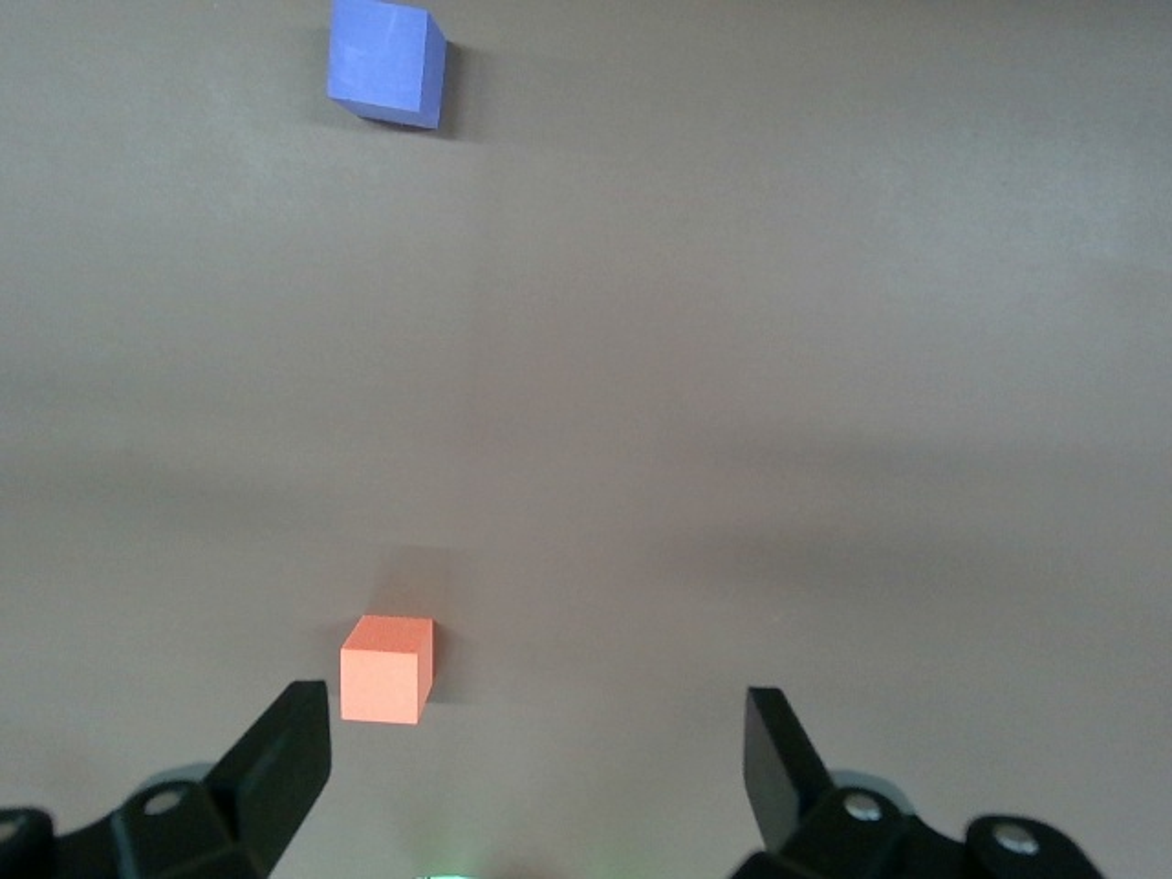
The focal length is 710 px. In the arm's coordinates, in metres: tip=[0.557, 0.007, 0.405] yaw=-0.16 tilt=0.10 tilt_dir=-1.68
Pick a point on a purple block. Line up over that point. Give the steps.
Purple block: at (385, 61)
Where the gripper would land: (568, 407)
Gap right in the image ≈ -0.113 m
Gap up in the image ≈ 0.234 m
Image right, in the arm's axes = (cos(yaw), sin(yaw)) = (cos(-0.16), sin(-0.16)) = (0.987, -0.159)
Image up, in the arm's axes = (-sin(yaw), cos(yaw)) = (0.159, 0.987)
Move = gap right × image right + gap up × image up = -0.113 × (0.987, -0.159) + 0.234 × (0.159, 0.987) = (-0.074, 0.249) m
New position = tip + move = (0.557, 0.007) + (-0.074, 0.249) = (0.483, 0.256) m
Distance to move = √((-0.074)² + 0.249²) = 0.260 m
Already lined up (within 0.02 m)? 0.260 ≥ 0.02, so no
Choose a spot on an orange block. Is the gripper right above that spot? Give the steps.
Orange block: at (385, 669)
Where the gripper would land: (568, 407)
Gap right in the image ≈ -0.145 m
Gap up in the image ≈ -0.196 m
Image right, in the arm's axes = (cos(yaw), sin(yaw)) = (cos(-0.16), sin(-0.16)) = (0.987, -0.159)
Image up, in the arm's axes = (-sin(yaw), cos(yaw)) = (0.159, 0.987)
Move = gap right × image right + gap up × image up = -0.145 × (0.987, -0.159) + (-0.196) × (0.159, 0.987) = (-0.174, -0.170) m
New position = tip + move = (0.557, 0.007) + (-0.174, -0.170) = (0.383, -0.163) m
Distance to move = √((-0.174)² + (-0.170)²) = 0.243 m
Lined up (within 0.02 m)? 0.243 ≥ 0.02, so no
